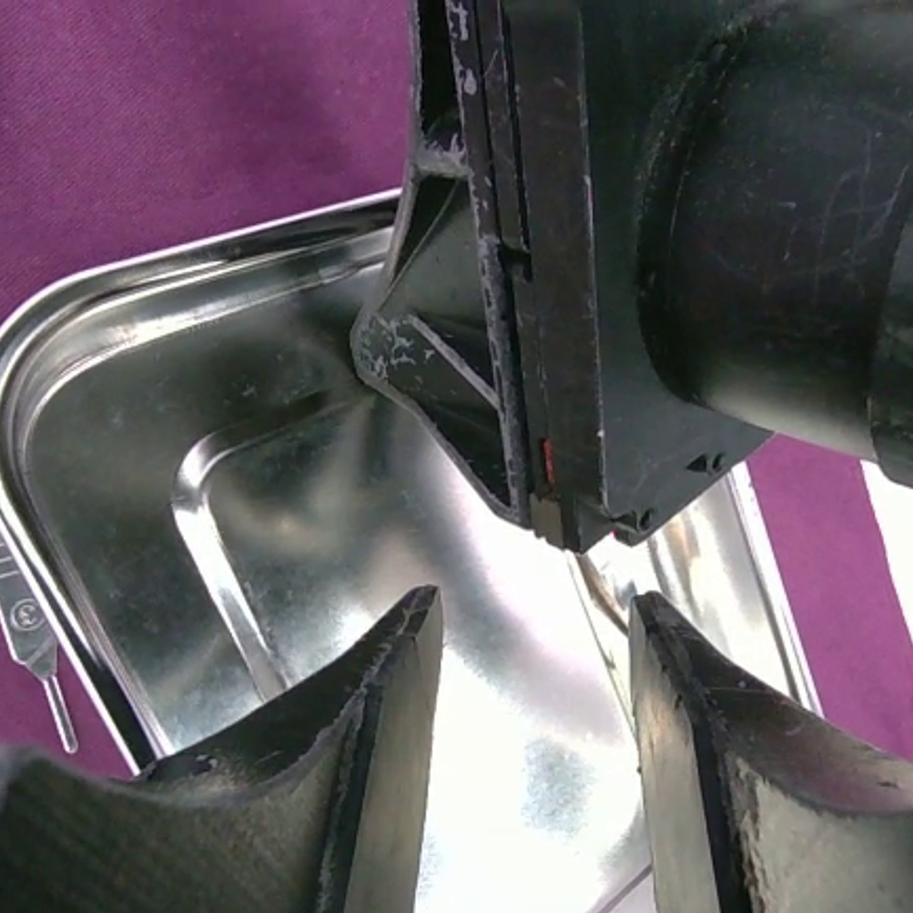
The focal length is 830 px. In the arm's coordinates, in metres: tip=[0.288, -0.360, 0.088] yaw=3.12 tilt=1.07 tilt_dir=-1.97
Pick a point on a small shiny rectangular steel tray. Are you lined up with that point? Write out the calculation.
Small shiny rectangular steel tray: at (214, 507)
Going straight down, the gripper lands at: (383, 603)
Offset right in the image: about -0.043 m
Offset up in the image: about 0.023 m
Image right, in the arm's axes = (cos(yaw), sin(yaw)) = (cos(3.12), sin(3.12)) = (-1.000, 0.022)
Image up, in the arm's axes = (-sin(yaw), cos(yaw)) = (-0.022, -1.000)
Move = offset right * image right + offset up * image up = -0.043 * (-1.000, 0.022) + 0.023 * (-0.022, -1.000) = (0.042, -0.024) m
Goal = tip + move = (0.288, -0.360) + (0.042, -0.024) = (0.330, -0.384) m
Length of the move = sqrt(0.042^2 + (-0.024)^2) = 0.048 m
Lined up (within 0.02 m)? 0.048 >= 0.02, so no
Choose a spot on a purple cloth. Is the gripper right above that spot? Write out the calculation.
Purple cloth: at (91, 131)
Going straight down, the gripper lands at: (383, 603)
Offset right in the image: about -0.071 m
Offset up in the image: about 0.100 m
Image right, in the arm's axes = (cos(yaw), sin(yaw)) = (cos(3.12), sin(3.12)) = (-1.000, 0.022)
Image up, in the arm's axes = (-sin(yaw), cos(yaw)) = (-0.022, -1.000)
Move = offset right * image right + offset up * image up = -0.071 * (-1.000, 0.022) + 0.100 * (-0.022, -1.000) = (0.069, -0.102) m
Goal = tip + move = (0.288, -0.360) + (0.069, -0.102) = (0.357, -0.462) m
Length of the move = sqrt(0.069^2 + (-0.102)^2) = 0.123 m
Lined up (within 0.02 m)? 0.123 >= 0.02, so no
